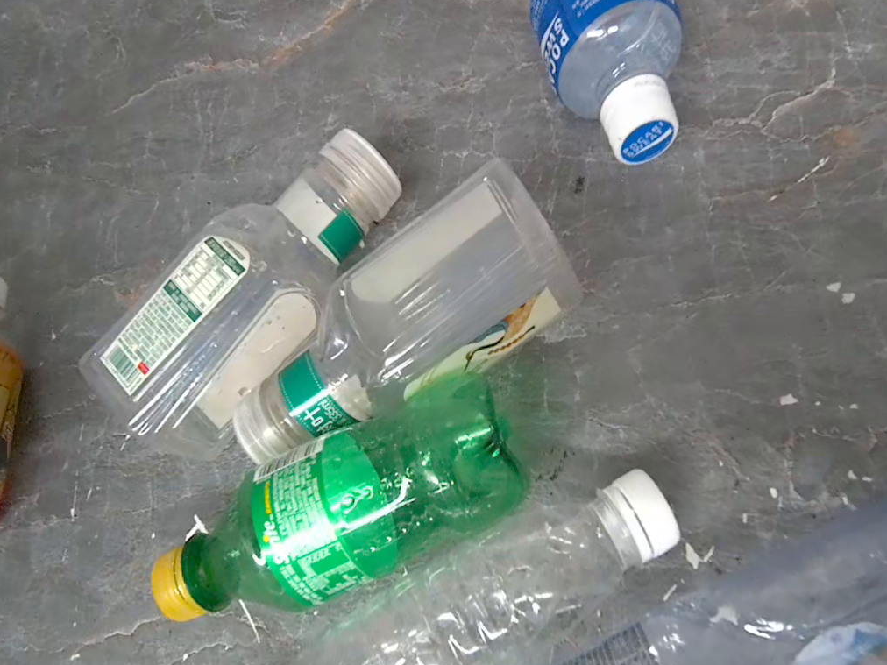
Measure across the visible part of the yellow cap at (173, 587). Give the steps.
Actual span ~ 2.7 cm
Opposite edges: (162, 556), (186, 620)
Span in pixels = sqrt((186 - 162)**2 + (620 - 556)**2) = 68 px
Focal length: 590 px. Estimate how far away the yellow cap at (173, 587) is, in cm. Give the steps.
Depth = focal length * actual span / span in pixels = 590 * 2.7 / 68 = 23.4 cm
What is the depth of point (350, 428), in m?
0.247
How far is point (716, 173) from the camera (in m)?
0.289
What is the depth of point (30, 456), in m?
0.331
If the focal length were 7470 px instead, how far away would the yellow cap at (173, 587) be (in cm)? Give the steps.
Depth = focal length * actual span / span in pixels = 7470 * 2.7 / 68 = 296.6 cm
